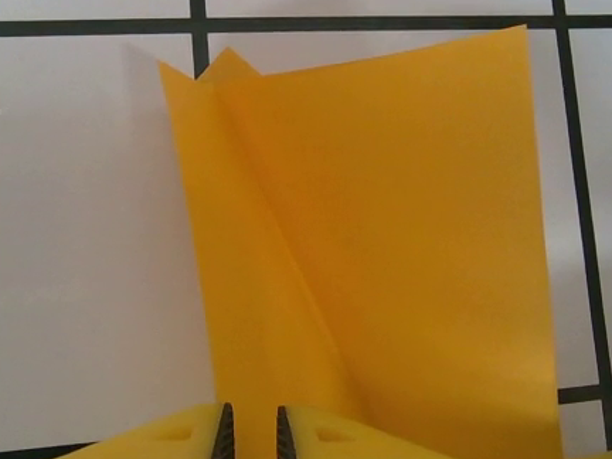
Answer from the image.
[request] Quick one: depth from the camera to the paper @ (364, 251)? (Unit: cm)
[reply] 14.2
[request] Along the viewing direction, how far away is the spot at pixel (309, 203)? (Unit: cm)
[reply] 14.0
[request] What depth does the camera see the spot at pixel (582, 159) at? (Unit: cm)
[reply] 15.9
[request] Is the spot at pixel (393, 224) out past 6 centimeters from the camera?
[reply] Yes
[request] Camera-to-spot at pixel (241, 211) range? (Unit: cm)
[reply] 13.6
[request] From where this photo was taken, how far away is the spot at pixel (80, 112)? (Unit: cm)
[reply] 12.9
